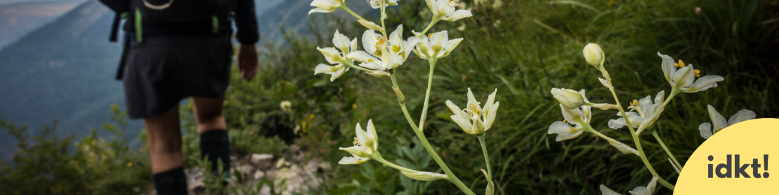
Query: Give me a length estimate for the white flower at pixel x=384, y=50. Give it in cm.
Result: My estimate is 2.3 centimetres.
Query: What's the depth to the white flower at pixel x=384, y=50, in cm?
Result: The camera is 13.8 centimetres from the white flower at pixel x=384, y=50.
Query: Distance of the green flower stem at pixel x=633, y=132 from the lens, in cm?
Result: The green flower stem at pixel x=633, y=132 sits about 12.2 centimetres away.
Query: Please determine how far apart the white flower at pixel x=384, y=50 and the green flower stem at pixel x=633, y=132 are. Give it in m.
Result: It's about 0.070 metres.
